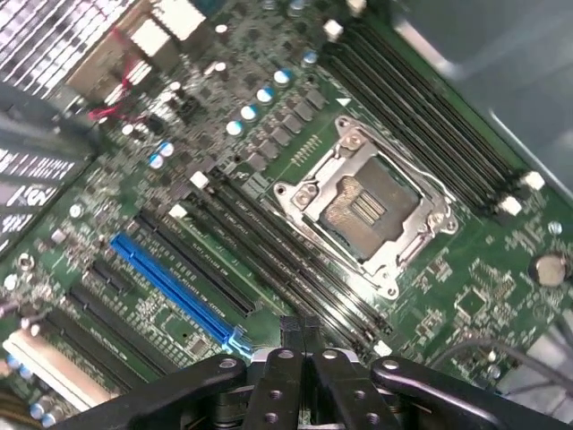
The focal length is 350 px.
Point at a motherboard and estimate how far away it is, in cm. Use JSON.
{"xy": [285, 165], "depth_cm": 21.6}
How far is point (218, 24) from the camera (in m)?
0.21
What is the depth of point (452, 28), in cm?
18.6
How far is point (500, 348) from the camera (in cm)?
19.8
